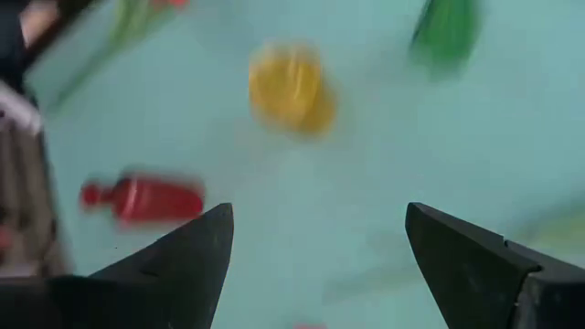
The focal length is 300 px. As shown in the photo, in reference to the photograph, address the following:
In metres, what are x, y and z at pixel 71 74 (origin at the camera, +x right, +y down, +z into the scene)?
(-0.395, -0.157, 0.512)

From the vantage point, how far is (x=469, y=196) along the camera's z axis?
26.5 centimetres

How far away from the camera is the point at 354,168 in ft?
1.01

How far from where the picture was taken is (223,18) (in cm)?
39.8

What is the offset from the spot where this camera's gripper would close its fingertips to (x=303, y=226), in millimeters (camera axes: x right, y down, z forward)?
(-5, 48, 211)

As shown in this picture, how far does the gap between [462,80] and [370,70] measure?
0.09 meters

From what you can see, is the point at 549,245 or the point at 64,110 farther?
the point at 64,110

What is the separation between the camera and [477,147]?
0.27m

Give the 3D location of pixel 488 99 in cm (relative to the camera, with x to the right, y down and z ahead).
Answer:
(17.3, -6.0, 26.8)

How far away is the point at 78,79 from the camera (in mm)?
504

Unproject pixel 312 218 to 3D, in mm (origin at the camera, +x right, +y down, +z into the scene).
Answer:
(15, 58, 317)

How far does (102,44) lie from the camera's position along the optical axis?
489mm

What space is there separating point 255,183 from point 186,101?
0.16 meters

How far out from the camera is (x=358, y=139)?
30.9 centimetres

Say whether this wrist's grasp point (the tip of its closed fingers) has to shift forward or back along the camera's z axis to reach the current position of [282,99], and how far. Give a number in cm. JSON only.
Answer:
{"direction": "forward", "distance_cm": 15.6}

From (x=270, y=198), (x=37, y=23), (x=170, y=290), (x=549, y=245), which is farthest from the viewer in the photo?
(x=37, y=23)

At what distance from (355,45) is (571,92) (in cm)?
19.6

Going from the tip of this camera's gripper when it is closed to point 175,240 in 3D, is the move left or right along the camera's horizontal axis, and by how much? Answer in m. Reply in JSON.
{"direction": "left", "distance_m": 0.041}

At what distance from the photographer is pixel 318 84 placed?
0.859 feet

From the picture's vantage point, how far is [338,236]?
0.999 ft

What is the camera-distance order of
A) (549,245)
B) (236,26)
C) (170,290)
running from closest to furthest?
1. (170,290)
2. (549,245)
3. (236,26)

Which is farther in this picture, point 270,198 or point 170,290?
point 270,198

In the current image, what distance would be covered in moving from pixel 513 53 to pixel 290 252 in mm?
287

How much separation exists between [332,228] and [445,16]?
0.22 m

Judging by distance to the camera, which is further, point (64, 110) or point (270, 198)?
point (64, 110)

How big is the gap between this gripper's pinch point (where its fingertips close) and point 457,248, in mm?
45

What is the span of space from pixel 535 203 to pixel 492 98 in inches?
3.84
